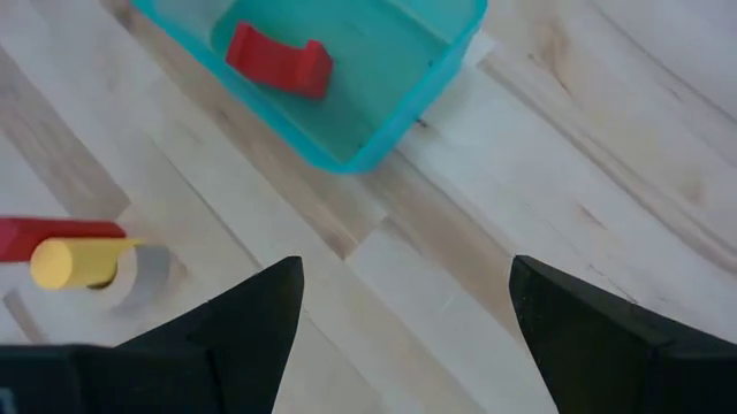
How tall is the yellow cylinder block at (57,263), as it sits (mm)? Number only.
61
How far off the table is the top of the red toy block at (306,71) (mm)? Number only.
32
